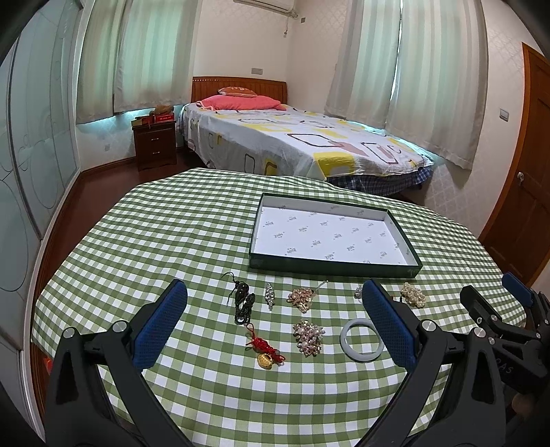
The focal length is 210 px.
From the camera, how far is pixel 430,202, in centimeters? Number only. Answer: 153.7
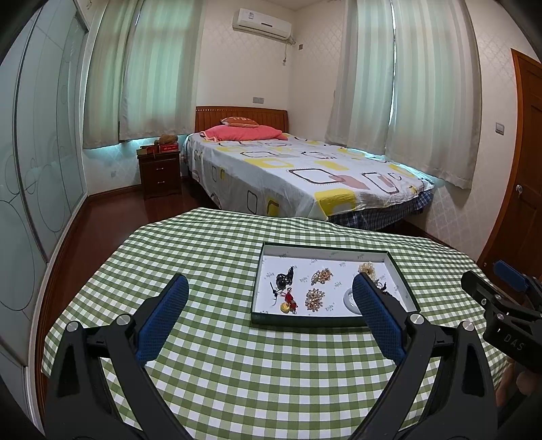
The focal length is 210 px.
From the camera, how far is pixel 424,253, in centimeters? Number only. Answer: 54.1
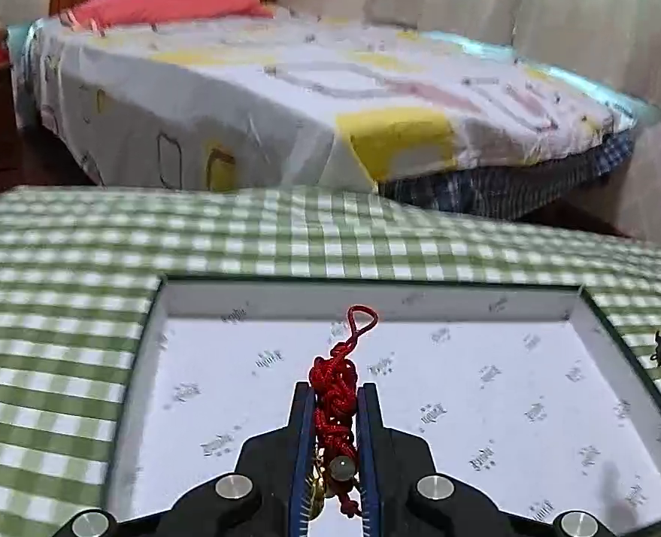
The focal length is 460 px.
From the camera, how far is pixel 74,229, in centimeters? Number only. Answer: 39.4
